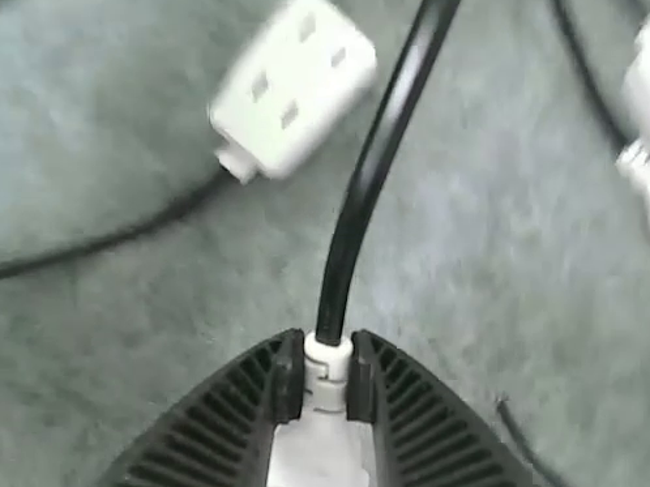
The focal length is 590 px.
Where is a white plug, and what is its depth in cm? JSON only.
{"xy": [304, 71], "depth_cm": 17.6}
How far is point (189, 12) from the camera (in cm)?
19.3
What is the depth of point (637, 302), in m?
0.208
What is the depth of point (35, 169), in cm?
19.5
